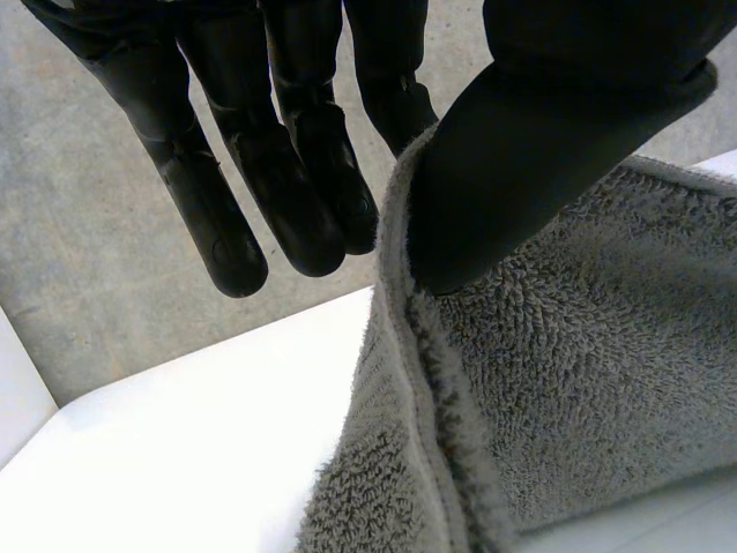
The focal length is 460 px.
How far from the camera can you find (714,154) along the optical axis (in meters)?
0.809

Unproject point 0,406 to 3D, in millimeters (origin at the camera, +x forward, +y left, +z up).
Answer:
(528, 432, -154)

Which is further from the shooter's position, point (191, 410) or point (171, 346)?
point (171, 346)

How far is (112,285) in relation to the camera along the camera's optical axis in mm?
632

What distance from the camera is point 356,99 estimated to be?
65.9 centimetres

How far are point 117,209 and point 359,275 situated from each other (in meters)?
0.353

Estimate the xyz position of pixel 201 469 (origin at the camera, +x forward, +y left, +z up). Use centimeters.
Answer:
(35.2, 13.1, -15.1)

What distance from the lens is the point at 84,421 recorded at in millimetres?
538

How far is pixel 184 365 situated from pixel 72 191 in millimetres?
276

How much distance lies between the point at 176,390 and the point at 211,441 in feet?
0.579

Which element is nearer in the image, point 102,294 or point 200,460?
point 200,460

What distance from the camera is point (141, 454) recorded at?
1.335ft

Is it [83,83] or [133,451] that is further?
[83,83]

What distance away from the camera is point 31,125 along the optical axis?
57.6 centimetres

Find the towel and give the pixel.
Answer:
[577,382]

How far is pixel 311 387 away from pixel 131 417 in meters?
0.226

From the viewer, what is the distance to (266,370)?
0.512 metres

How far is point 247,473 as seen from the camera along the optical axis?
1.076 ft
